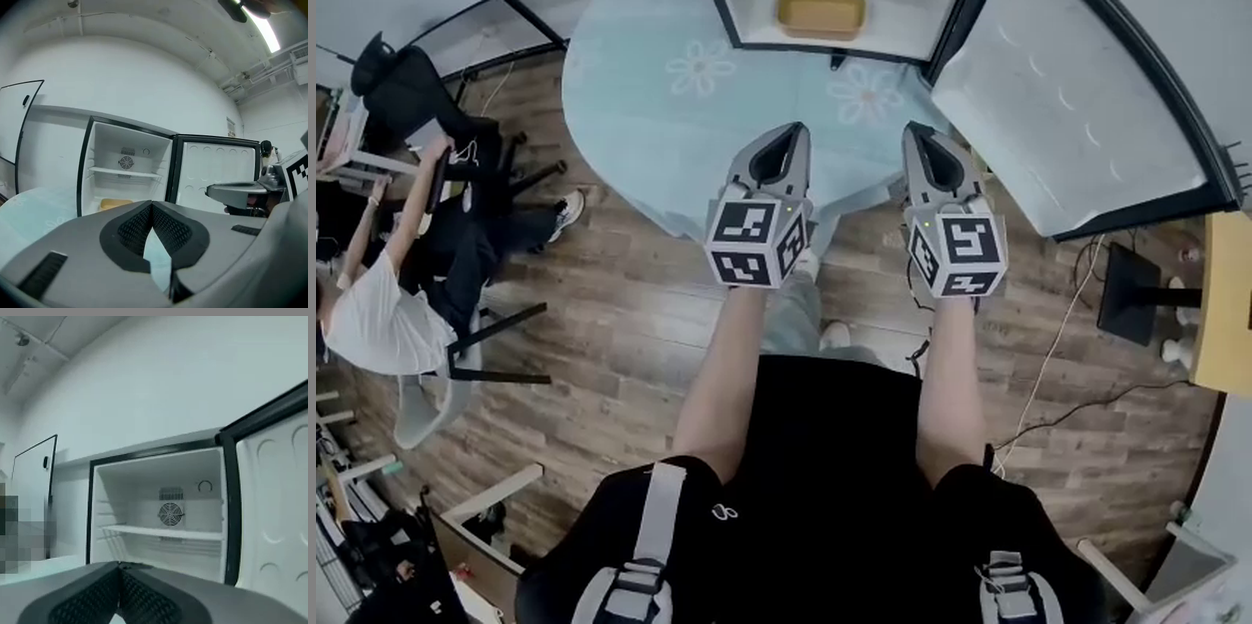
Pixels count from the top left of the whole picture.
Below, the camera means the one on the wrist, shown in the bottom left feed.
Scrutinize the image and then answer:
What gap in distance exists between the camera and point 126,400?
1163 millimetres

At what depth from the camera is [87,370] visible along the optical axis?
154.7cm

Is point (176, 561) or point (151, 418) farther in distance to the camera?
point (151, 418)

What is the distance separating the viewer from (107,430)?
1193 millimetres

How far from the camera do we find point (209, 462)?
0.42m

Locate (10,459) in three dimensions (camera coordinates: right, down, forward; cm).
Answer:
(-254.0, -23.0, 217.9)

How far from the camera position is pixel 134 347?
126.3 cm

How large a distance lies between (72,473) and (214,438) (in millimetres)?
1482

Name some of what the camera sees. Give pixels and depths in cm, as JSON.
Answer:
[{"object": "fridge", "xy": [167, 515], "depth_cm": 56.4}]

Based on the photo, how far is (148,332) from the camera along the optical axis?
122.7 cm

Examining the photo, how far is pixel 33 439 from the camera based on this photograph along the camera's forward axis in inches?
72.50

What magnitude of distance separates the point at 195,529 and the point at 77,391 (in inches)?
68.53

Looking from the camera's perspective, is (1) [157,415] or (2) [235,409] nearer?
(2) [235,409]

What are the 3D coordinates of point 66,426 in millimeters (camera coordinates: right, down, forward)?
(-880, -465, 1482)

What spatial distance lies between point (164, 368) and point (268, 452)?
1.08 metres

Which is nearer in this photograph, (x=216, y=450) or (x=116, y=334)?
(x=216, y=450)

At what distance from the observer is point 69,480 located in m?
1.49

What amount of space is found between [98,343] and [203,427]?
1.70m
